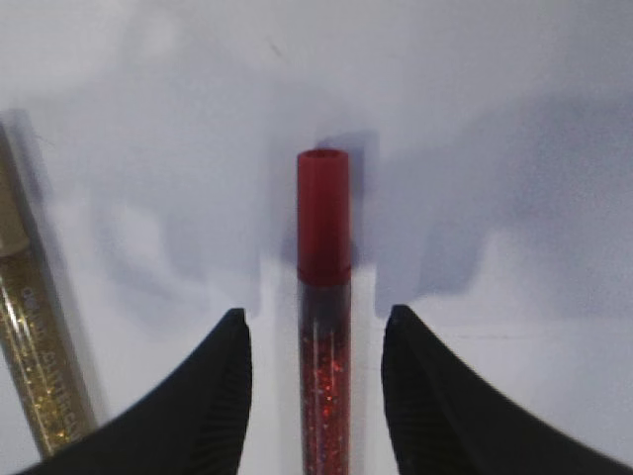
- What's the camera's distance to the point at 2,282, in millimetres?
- 129 mm from the camera.
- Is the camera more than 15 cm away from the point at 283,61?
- no
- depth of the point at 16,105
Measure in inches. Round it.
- About 5 in from the camera.
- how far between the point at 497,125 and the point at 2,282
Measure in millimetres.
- I'd say 132 mm.
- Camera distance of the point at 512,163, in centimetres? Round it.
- I'd estimate 12 cm.
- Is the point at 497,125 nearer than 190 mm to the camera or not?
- yes
